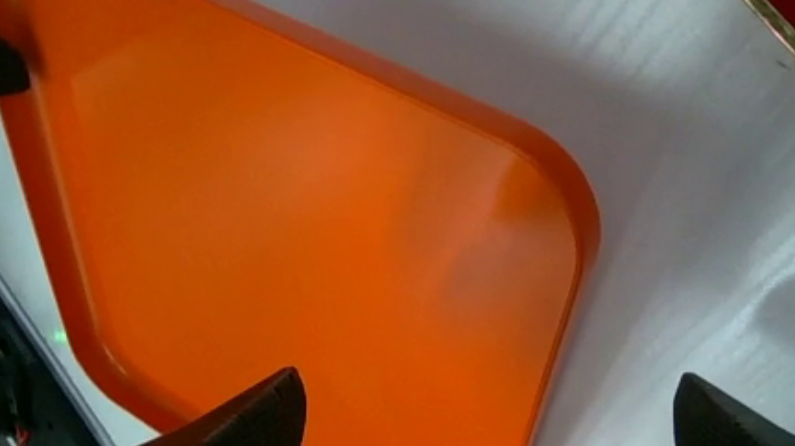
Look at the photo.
approach-axis distance from fingertips to the orange lid at pixel (259, 199) (centimetres): 7.1
the orange lid at pixel (259, 199) L/R of the jaws: left
